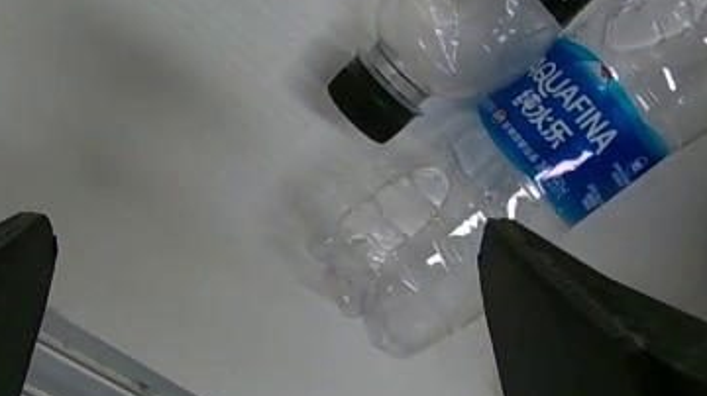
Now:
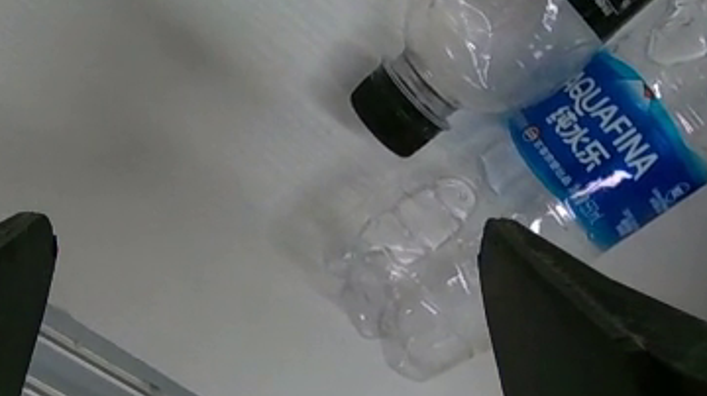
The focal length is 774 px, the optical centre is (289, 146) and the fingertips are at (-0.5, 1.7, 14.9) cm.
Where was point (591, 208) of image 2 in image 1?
[558, 183]
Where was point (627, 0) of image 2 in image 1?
out of view
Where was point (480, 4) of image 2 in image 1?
out of view
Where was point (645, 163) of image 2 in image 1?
[605, 139]
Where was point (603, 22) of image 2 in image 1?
[561, 6]
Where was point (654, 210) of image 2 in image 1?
[617, 184]
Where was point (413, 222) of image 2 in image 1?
[391, 209]
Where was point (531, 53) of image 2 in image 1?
[496, 38]
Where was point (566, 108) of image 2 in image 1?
[531, 91]
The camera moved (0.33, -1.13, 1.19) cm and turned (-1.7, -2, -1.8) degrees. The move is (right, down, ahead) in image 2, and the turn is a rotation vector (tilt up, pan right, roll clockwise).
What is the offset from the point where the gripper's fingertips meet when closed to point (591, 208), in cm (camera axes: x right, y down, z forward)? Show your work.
Same point in image 1: (558, 183)
Lens distortion: small
Without the rotation = (558, 183) rotated by (1.7, 2, 1.8) degrees = (587, 169)
Disparity in y = 169 - 208 = -39 px
Pixels from centre = 169 - 146 = 23 px
Depth = (focal length * move down - pixels from centre * move ahead) / disparity = (774 * (-1.13) - 23 * 1.19) / (-39) = (-874.62 - 27.37) / (-39) = -901.99 / (-39) = 23.1 cm
Right of the camera = (x - centre x) * depth / focal length = (591 - 289) * 23.1 / 774 = 9.0 cm
Down from the camera = (y - centre y) * depth / focal length = (208 - 146) * 23.1 / 774 = 1.9 cm
From the fingertips = (right, down, depth) - fingertips = (9.0, 1.9, 23.1) - (-0.5, 1.7, 14.9) = (9.5, 0.2, 8.2) cm
Between the fingers? no
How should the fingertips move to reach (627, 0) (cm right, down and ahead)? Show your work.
Same point in image 1: out of view, so can't triangulate
Depth: about 21.8 cm
Right of the camera = (x - centre x) * depth / focal length = (627 - 289) * 21.8 / 774 = 9.5 cm
Down from the camera = (y - centre y) * depth / focal length = (0 - 146) * 21.8 / 774 = -4.1 cm
From the fingertips = (right, down, depth) - fingertips = (9.5, -4.1, 21.8) - (-0.5, 1.7, 14.9) = (10.0, -5.8, 6.9) cm
Between the fingers? no
